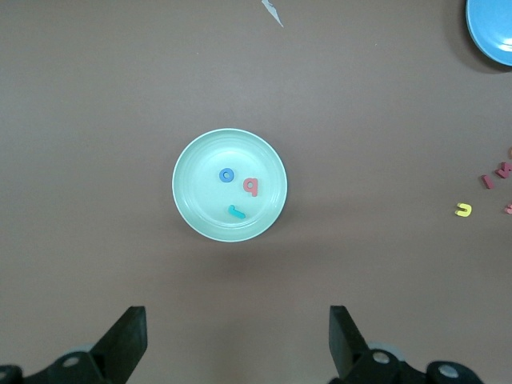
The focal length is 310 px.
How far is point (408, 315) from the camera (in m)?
0.60
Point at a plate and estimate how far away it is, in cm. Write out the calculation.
Location: (230, 183)
Endpoints: (189, 144), (269, 225)
Size in pixels = sqrt((269 - 189)**2 + (225 - 144)**2) = 114 px
Actual size ~ 19.6 cm
Distance = focal length * actual size / size in pixels = 310 * 19.6 / 114 = 53.3 cm
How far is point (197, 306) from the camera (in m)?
0.60
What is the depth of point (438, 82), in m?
0.53
